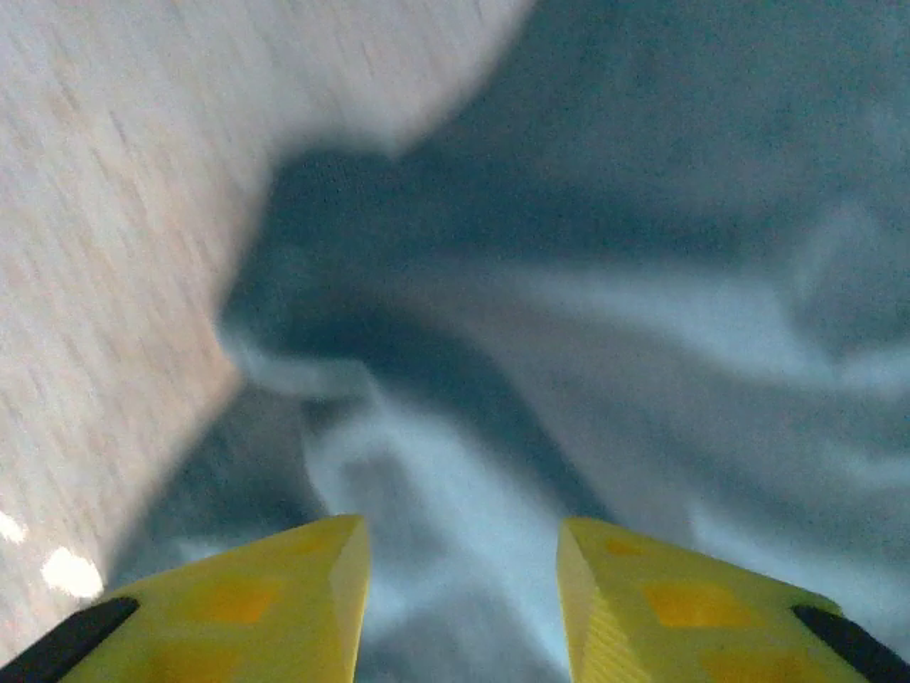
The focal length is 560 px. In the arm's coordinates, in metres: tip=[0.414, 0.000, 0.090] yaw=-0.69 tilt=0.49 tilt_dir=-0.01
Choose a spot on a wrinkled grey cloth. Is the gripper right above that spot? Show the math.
Wrinkled grey cloth: at (617, 302)
Where the gripper would land: (363, 413)
Offset right in the image ≈ 0.087 m
Offset up in the image ≈ 0.030 m
Image right, in the arm's axes = (cos(yaw), sin(yaw)) = (cos(-0.69), sin(-0.69)) = (0.771, -0.637)
Image up, in the arm's axes = (-sin(yaw), cos(yaw)) = (0.637, 0.771)
Move = offset right · image right + offset up · image up = 0.087 · (0.771, -0.637) + 0.030 · (0.637, 0.771) = (0.086, -0.032) m
Target = tip + move = (0.414, 0.000) + (0.086, -0.032) = (0.500, -0.032) m
Length of the move = √(0.086² + (-0.032)²) = 0.092 m
Lined up (within 0.02 m)? 0.092 ≥ 0.02, so no
